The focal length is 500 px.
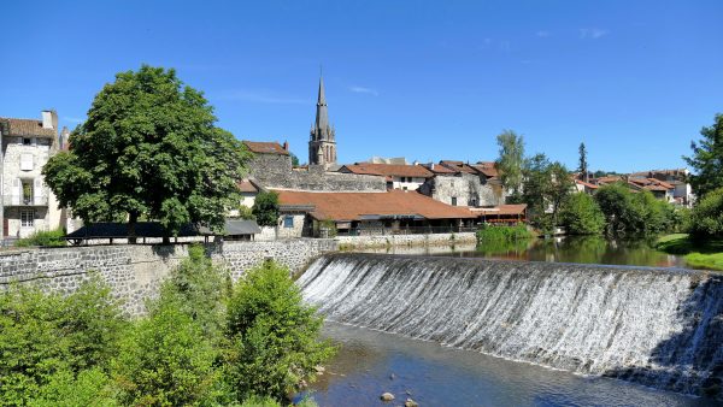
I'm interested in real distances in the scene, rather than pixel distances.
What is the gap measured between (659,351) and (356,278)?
16239mm

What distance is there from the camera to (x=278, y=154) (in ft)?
177

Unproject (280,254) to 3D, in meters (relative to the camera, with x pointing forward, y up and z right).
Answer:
(32.66, -3.36, -5.34)

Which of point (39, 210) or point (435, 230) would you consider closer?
point (39, 210)

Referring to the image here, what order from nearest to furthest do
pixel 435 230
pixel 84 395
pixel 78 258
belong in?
1. pixel 84 395
2. pixel 78 258
3. pixel 435 230

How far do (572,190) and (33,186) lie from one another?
60.4 metres

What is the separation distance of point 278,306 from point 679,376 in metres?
12.5

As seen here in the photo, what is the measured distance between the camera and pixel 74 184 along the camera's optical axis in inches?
857

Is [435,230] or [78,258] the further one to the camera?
[435,230]

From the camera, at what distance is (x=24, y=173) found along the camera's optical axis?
1411 inches

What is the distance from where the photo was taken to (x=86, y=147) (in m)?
22.3

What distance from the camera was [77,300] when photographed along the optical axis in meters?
13.9

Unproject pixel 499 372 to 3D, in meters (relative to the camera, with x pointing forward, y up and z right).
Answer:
(17.02, -5.79, 4.72)

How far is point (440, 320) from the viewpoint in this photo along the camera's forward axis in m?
22.4

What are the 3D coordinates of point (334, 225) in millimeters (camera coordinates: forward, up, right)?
(44938, -2014, -2450)

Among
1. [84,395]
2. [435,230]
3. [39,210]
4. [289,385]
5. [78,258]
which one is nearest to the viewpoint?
[84,395]

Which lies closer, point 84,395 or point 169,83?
point 84,395

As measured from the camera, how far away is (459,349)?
64.9 feet

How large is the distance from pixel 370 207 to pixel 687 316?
121 feet

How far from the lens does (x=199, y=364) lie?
1082 centimetres

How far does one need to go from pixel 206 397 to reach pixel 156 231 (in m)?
16.0

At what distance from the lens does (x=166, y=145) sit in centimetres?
2184

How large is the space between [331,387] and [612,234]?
191ft
